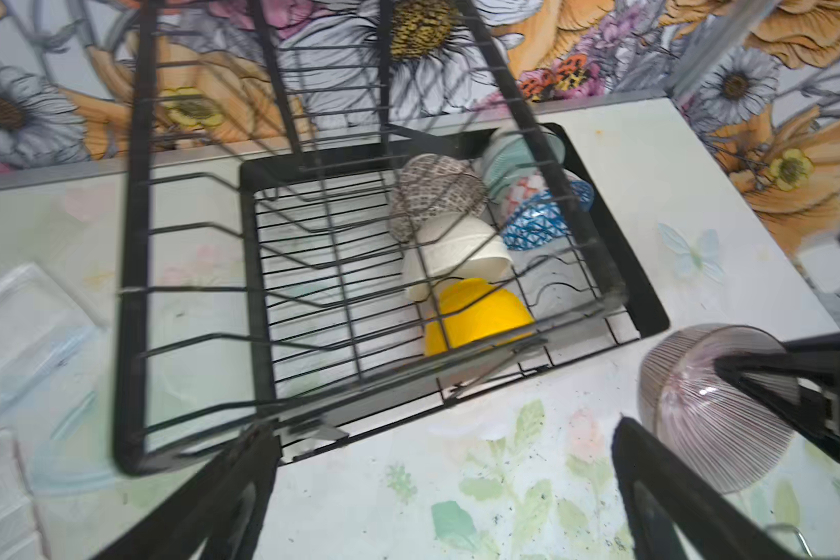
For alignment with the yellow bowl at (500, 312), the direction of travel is right.
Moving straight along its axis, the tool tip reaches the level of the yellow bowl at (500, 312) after 0.179 m.
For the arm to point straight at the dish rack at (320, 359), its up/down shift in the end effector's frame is 0.172 m down.
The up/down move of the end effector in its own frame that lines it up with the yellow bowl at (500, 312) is 0.094 m down.
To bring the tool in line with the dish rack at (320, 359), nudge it left.
